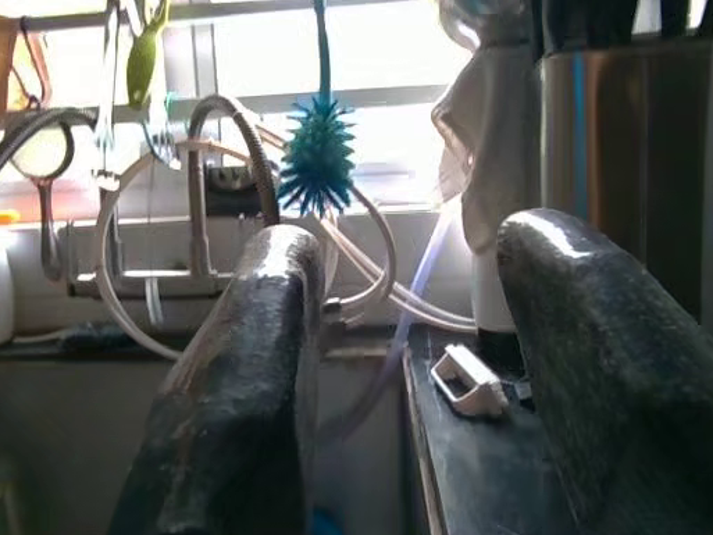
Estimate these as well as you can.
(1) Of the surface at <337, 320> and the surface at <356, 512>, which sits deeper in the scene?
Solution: the surface at <356, 512>
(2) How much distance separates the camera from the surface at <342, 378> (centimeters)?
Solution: 53.9 cm
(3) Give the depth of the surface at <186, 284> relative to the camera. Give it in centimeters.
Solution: 54.8 cm
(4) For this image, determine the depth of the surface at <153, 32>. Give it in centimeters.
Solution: 52.7 cm
